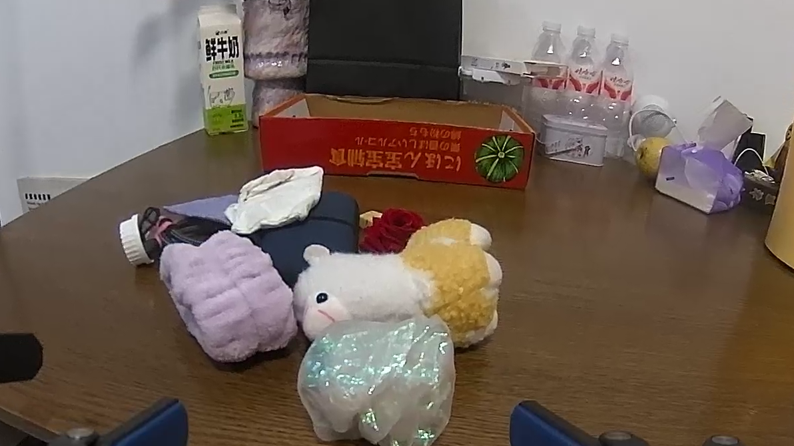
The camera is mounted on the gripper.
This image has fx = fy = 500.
Which is narrower when measured in real life, the black paper bag located at (384,9) or the iridescent plastic bag located at (373,382)? Answer: iridescent plastic bag
Should the milk carton located at (221,39) go left or right if it is to be horizontally centred in this photo? Answer: right
To get the iridescent plastic bag located at (373,382) over to the milk carton located at (221,39), would it have to go right or left in the image? Answer: left
Relative to the milk carton located at (221,39), is the black paper bag located at (384,9) on the left or the right in the image? Answer: right
Tell me whether the iridescent plastic bag located at (373,382) needs to go down or up in the image to reach the black paper bag located at (384,9). Answer: up
Assuming the milk carton located at (221,39) stays put, should the iridescent plastic bag located at (373,382) be carried down or up in the picture to reach it? Answer: up
Camera-relative depth: does the iridescent plastic bag located at (373,382) move closer or farther to get to the milk carton located at (221,39)? Answer: farther
If the iridescent plastic bag located at (373,382) were pushed to the black paper bag located at (384,9), would it move closer to the viewer or farther from the viewer? Answer: farther
